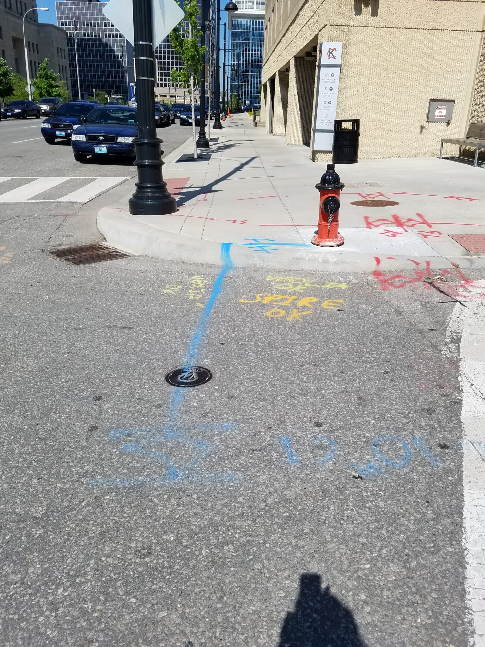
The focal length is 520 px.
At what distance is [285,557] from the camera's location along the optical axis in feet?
7.31

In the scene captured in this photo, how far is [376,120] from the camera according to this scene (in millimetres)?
15625

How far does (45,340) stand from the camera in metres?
4.43

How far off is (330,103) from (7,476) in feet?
49.1

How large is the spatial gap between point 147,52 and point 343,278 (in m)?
4.52

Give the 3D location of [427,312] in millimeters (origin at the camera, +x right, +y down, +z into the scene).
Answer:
(1798, -109, 5090)

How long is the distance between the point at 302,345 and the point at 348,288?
1.73 metres

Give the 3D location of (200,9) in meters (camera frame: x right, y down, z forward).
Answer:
(-1.41, -10.52, 17.52)

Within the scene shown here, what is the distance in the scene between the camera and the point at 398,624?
6.35ft

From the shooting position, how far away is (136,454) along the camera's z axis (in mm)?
2898

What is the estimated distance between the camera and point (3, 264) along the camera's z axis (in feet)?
22.0

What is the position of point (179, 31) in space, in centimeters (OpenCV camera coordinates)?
(-192, -885, 1584)

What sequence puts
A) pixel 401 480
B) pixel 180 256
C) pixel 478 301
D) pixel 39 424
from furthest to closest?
pixel 180 256 → pixel 478 301 → pixel 39 424 → pixel 401 480

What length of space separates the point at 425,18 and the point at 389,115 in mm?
2636

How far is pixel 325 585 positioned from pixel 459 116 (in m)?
16.8

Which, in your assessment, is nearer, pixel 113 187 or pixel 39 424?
pixel 39 424

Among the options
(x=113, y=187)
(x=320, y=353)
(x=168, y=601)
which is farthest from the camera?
(x=113, y=187)

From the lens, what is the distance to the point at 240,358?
408 cm

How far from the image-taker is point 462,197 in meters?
9.98

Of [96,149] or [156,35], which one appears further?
[96,149]

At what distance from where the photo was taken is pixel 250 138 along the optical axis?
91.6 feet

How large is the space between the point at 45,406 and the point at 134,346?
1058mm

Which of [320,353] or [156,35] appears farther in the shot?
[156,35]
